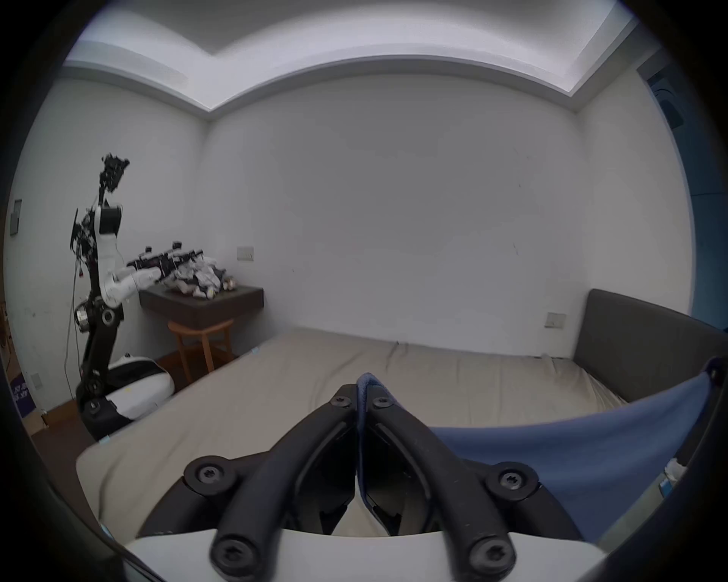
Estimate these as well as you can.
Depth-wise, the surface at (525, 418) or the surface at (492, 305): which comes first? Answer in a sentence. That would be the surface at (525, 418).
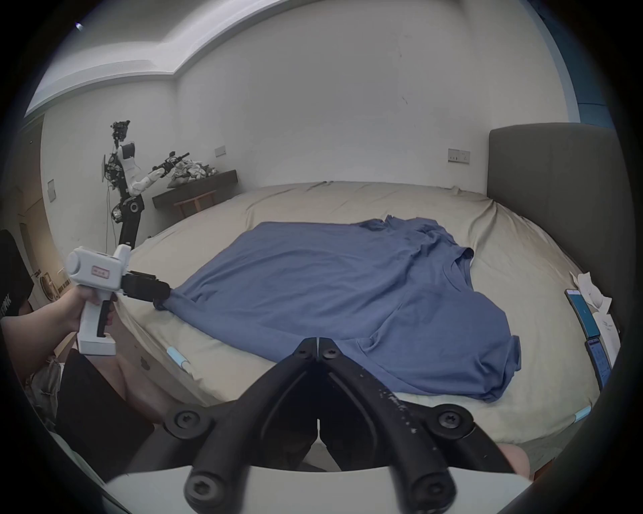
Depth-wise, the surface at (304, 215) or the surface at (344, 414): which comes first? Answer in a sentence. That would be the surface at (344, 414).
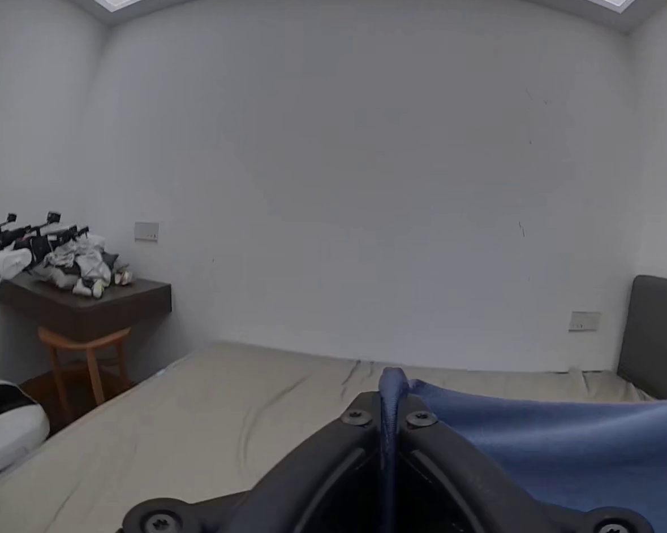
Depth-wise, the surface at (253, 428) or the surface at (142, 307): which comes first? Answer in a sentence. That would be the surface at (253, 428).
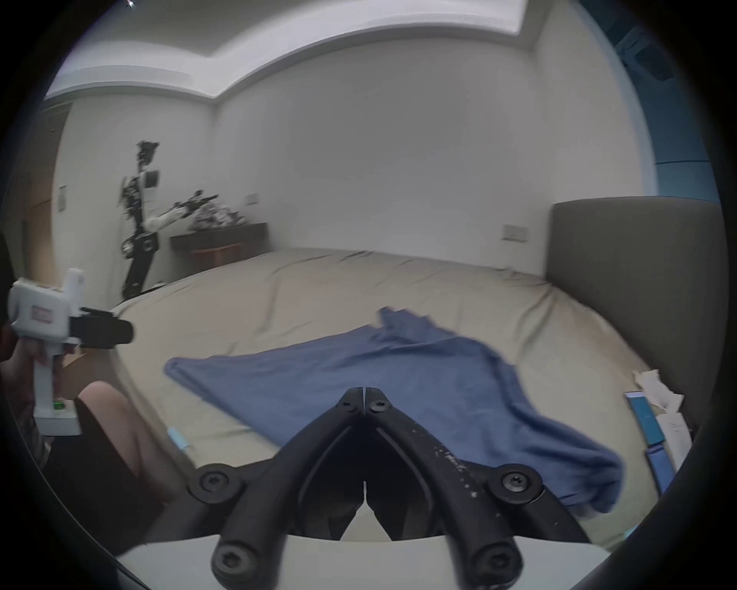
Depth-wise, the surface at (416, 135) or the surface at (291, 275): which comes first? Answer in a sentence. That would be the surface at (291, 275).
